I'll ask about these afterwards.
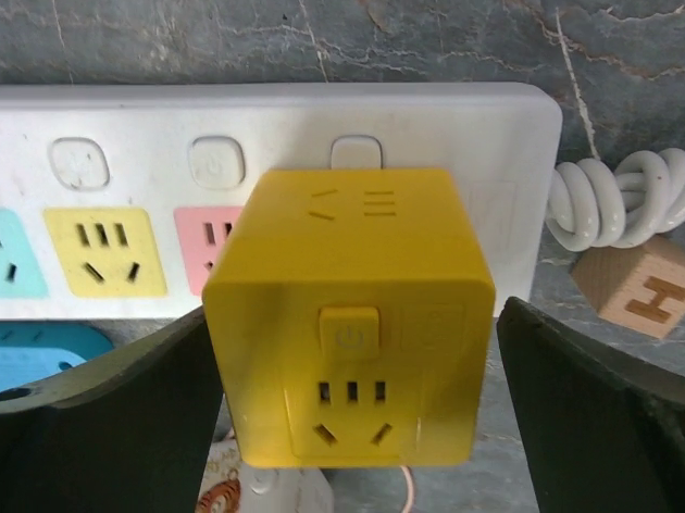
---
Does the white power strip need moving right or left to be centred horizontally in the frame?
right
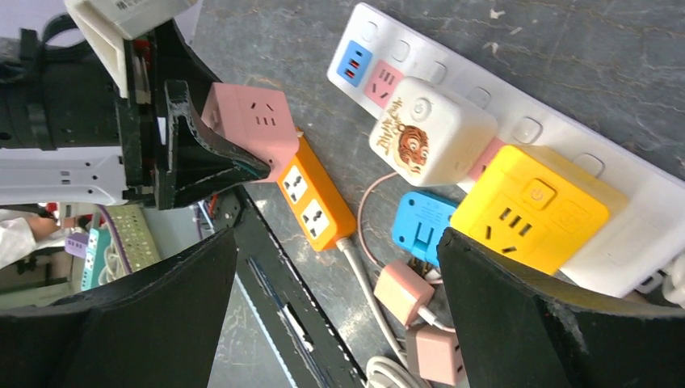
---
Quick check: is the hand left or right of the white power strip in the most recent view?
left
